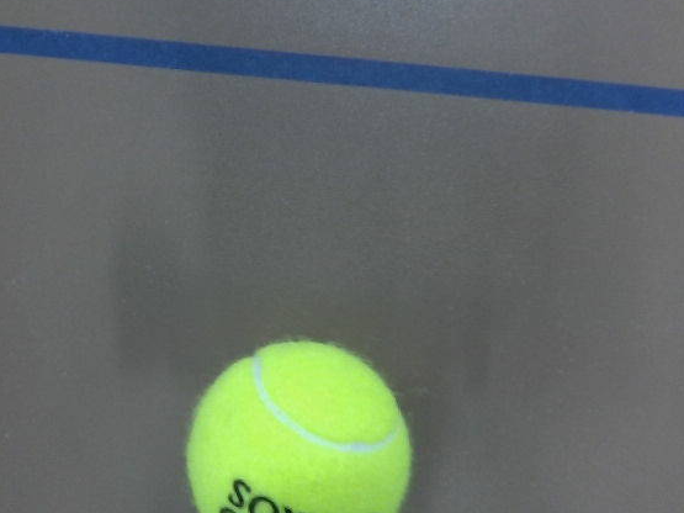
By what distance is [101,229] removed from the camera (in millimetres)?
215

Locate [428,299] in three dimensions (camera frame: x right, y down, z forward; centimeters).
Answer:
(3.3, 1.6, 21.9)

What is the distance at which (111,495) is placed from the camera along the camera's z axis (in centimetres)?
21.7

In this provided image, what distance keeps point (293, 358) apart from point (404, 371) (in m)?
0.061

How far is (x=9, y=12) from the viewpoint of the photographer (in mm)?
213

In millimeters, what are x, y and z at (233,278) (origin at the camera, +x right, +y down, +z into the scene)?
(-41, 8, 217)

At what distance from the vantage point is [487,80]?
8.60 inches

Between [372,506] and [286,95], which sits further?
[286,95]

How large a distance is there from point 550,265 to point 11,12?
0.226m

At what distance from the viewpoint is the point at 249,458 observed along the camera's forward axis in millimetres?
152

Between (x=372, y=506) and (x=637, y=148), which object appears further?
(x=637, y=148)

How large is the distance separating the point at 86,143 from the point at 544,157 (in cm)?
17.4

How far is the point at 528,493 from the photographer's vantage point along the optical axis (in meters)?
0.222

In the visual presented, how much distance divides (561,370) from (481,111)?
0.105 m

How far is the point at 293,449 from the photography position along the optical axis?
0.152 metres

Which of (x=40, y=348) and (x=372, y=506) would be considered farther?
(x=40, y=348)

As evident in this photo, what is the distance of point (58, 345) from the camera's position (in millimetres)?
215

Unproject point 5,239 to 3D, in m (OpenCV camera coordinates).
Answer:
(-0.128, -0.006, 0.214)

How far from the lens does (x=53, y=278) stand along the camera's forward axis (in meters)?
0.215

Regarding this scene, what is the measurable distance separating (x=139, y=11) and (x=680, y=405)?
0.845 feet

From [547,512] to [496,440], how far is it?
35 millimetres
